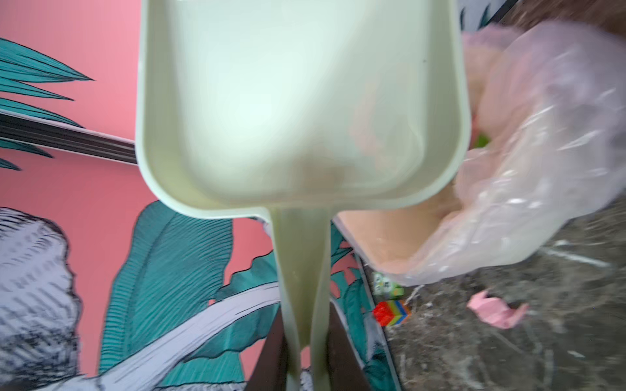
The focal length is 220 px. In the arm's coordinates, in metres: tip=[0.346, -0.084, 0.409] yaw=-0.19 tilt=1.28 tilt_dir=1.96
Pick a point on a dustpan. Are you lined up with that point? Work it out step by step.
Dustpan: at (259, 129)
Going straight down, the gripper lands at: (586, 306)
Gap right in the picture ~ 0.010 m, ignoring height (the point only appears left of the landing spot because of the viewpoint)
Gap up in the picture ~ 0.075 m
Picture right, in the arm's axes = (cos(yaw), sin(yaw)) = (cos(-0.19), sin(-0.19)) = (0.982, -0.189)
Picture up, in the arm's axes = (-sin(yaw), cos(yaw)) = (0.189, 0.982)
Move = gap right * picture right + gap up * picture up = 0.010 * (0.982, -0.189) + 0.075 * (0.189, 0.982) = (0.024, 0.072) m
New position = tip + move = (0.346, -0.084) + (0.024, 0.072) = (0.370, -0.012) m
Distance to move = sqrt(0.024**2 + 0.072**2) = 0.076 m
Lined up (within 0.02 m)? 0.076 >= 0.02, so no
